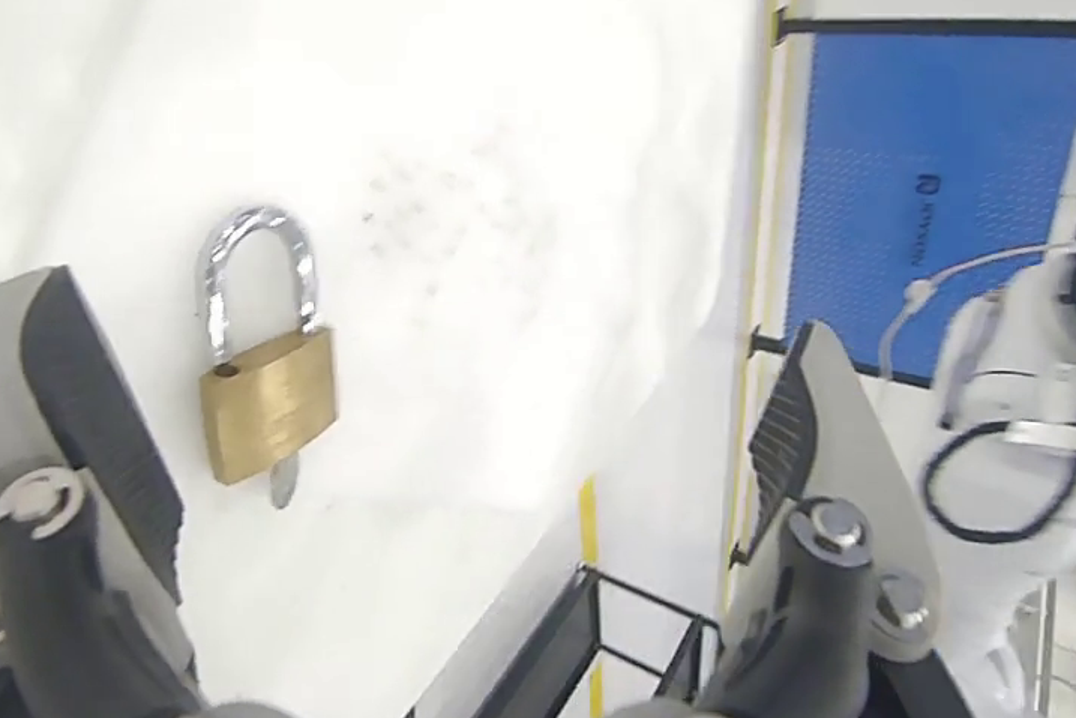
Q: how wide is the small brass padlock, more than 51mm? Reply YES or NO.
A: NO.
